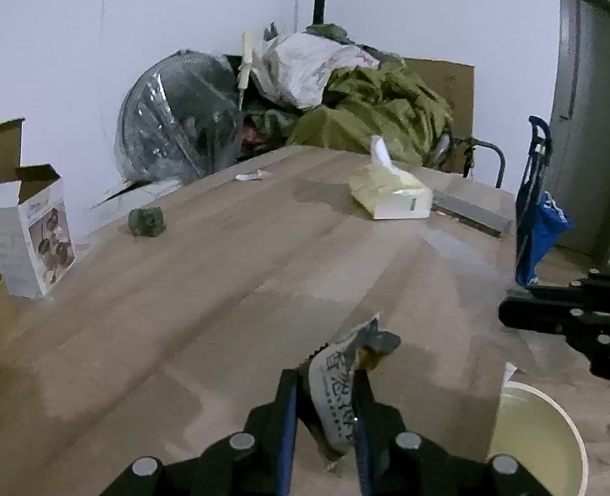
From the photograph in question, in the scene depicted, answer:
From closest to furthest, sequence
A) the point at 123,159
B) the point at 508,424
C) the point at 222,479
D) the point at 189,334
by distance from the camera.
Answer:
the point at 222,479
the point at 189,334
the point at 508,424
the point at 123,159

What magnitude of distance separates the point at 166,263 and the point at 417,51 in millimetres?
2233

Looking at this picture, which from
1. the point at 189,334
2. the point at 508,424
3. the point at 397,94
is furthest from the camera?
the point at 397,94

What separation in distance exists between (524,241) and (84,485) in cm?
163.6

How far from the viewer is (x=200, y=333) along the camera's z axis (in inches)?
10.75

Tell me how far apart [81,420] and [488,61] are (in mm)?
2528

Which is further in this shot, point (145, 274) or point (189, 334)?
point (145, 274)

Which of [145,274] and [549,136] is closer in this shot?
[145,274]

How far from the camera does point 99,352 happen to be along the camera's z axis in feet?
0.798

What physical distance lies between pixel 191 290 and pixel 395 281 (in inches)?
8.79

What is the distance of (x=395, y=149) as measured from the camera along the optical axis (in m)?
0.846

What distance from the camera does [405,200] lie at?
1.514 feet

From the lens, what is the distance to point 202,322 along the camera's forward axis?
0.285 metres

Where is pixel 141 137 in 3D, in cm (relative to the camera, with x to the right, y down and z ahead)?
(-45.6, -32.2, 78.2)

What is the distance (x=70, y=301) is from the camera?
12.11 inches

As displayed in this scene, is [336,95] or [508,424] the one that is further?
[336,95]

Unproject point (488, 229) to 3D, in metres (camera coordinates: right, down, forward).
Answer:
(0.291, -0.038, 0.453)

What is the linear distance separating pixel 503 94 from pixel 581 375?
1840 mm

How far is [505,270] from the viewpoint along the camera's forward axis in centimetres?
36.7

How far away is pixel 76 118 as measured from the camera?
608mm

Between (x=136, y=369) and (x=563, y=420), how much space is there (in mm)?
530

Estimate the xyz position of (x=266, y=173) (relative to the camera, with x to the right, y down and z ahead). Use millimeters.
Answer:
(-84, -162, 680)

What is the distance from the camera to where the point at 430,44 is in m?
1.779
